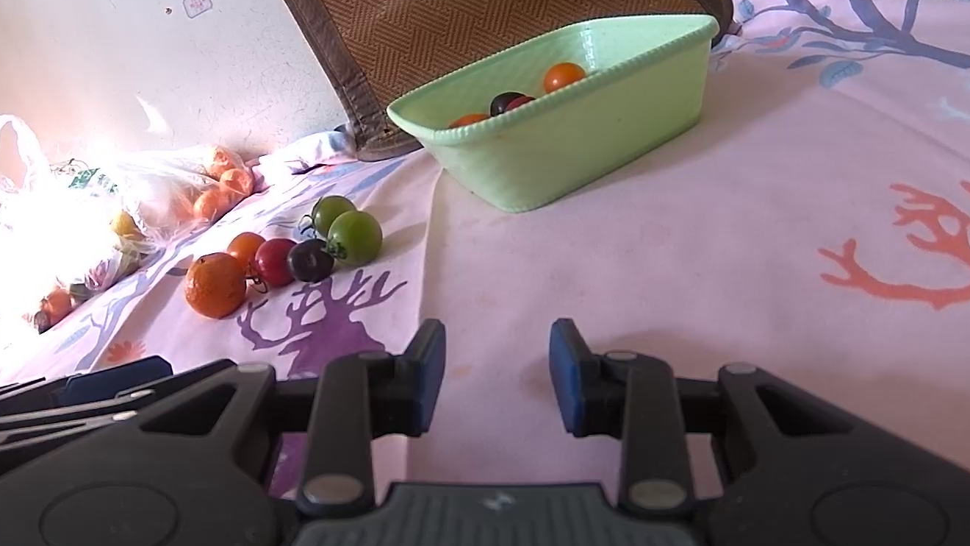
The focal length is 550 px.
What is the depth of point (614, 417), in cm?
9.5
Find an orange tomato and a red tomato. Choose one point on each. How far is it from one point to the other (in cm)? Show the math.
Orange tomato: pixel (214, 283), depth ~ 27.8 cm
Red tomato: pixel (272, 253), depth ~ 28.8 cm
Offset across the image ~ 3.7 cm
Depth offset = 28.8 - 27.8 = 1.0 cm
Distance = sqrt(offset across the image**2 + depth offset**2) = sqrt(3.7**2 + 1.0**2) = 3.8 cm
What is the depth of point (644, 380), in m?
0.09
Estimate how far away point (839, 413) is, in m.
0.06
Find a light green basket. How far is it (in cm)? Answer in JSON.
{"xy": [639, 94], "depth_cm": 25.0}
